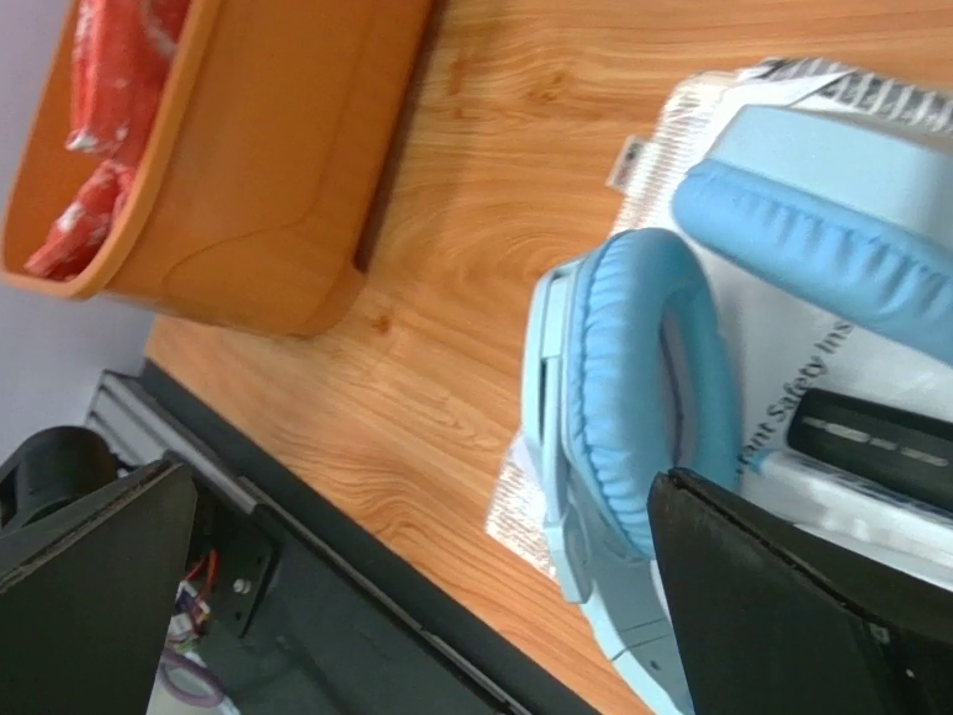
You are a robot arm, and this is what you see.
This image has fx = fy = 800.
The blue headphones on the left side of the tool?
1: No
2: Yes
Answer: 1
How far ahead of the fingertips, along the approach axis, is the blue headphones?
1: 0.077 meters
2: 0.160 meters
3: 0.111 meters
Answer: 1
